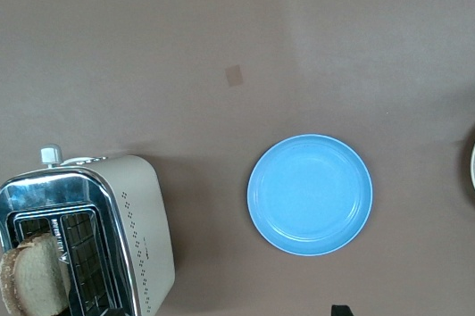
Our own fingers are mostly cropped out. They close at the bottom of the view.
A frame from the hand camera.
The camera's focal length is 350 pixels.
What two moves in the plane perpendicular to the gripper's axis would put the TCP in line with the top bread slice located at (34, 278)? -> Left by 0.245 metres, down by 0.071 metres.
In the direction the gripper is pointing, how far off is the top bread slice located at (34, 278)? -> 0.230 metres.
